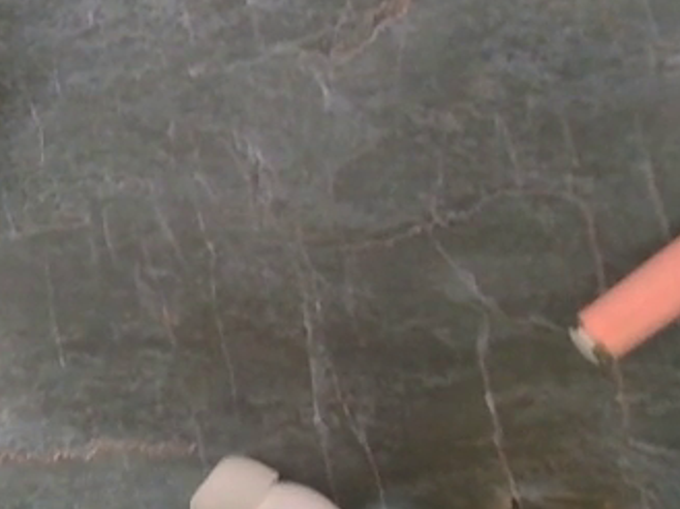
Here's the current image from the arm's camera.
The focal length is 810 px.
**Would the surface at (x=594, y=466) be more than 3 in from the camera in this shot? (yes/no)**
yes

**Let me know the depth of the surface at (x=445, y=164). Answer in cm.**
9.7 cm

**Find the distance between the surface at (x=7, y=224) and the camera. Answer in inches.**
4.3 in

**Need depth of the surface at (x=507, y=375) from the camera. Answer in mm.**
100 mm

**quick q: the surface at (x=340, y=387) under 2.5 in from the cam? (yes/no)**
no

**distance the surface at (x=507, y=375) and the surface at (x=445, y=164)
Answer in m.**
0.026 m

